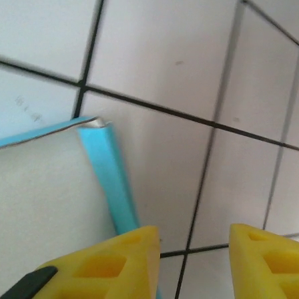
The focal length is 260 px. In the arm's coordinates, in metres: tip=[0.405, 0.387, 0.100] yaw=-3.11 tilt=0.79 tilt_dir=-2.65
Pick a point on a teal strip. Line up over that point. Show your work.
Teal strip: pixel (113, 172)
Going straight down, the gripper lands at: (107, 192)
Offset right in the image ≈ 0.001 m
Offset up in the image ≈ 0.012 m
Image right, in the arm's axes = (cos(yaw), sin(yaw)) = (cos(-3.11), sin(-3.11)) = (-1.000, -0.032)
Image up, in the arm's axes = (-sin(yaw), cos(yaw)) = (0.032, -1.000)
Move = offset right × image right + offset up × image up = 0.001 × (-1.000, -0.032) + 0.012 × (0.032, -1.000) = (-0.001, -0.012) m
New position = tip + move = (0.405, 0.387) + (-0.001, -0.012) = (0.404, 0.375) m
Distance to move = √((-0.001)² + (-0.012)²) = 0.012 m
Lined up to begin with (within 0.02 m)? 0.012 < 0.02, so yes
